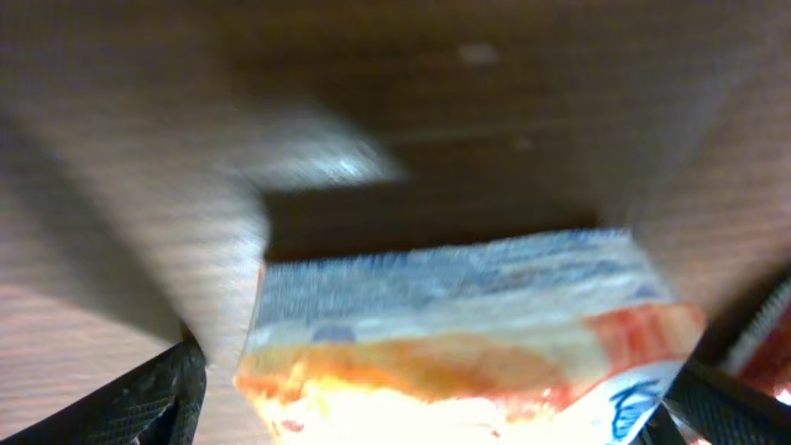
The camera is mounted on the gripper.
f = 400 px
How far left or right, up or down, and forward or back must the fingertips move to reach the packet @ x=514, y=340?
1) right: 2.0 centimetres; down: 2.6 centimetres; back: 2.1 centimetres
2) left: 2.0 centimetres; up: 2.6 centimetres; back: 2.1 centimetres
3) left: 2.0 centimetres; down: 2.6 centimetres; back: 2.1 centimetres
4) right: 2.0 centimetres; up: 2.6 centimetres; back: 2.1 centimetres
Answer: 4)
